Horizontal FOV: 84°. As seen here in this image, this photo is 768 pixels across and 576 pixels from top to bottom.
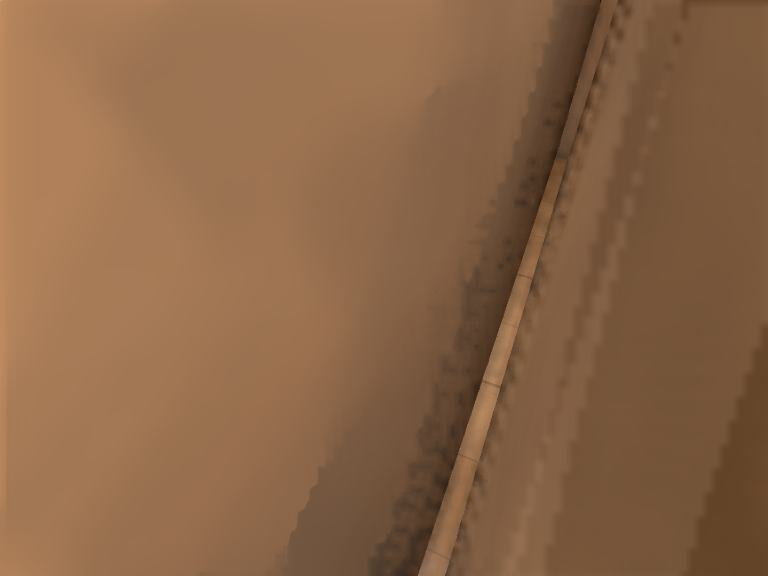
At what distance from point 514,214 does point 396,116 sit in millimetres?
588

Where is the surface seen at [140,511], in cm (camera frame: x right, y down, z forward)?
(-3.9, 3.5, 6.7)

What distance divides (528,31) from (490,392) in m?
1.435

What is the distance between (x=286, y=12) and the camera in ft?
0.216

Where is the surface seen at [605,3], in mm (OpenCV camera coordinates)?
(1041, -1337, 1996)

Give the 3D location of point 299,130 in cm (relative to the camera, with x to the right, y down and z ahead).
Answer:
(-1.5, -2.9, 7.8)

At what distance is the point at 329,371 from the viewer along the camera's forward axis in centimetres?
12.5

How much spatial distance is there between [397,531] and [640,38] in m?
0.451

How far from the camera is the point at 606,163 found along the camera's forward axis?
0.843ft

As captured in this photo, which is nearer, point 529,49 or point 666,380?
point 666,380

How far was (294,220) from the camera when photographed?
85mm

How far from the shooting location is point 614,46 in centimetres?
68.6

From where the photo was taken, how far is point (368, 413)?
0.595ft

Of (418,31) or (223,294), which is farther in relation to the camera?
(418,31)

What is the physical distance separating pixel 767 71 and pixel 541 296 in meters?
0.521

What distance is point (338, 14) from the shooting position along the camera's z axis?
79mm

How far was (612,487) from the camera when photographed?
0.076 m

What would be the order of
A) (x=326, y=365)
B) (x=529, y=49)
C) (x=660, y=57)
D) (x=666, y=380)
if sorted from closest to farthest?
(x=666, y=380) < (x=326, y=365) < (x=660, y=57) < (x=529, y=49)

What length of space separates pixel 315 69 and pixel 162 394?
0.200 ft

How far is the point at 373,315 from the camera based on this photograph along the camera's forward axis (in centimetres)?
14.9

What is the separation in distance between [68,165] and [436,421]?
0.452 meters

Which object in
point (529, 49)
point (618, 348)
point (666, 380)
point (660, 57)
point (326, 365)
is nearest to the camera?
point (666, 380)
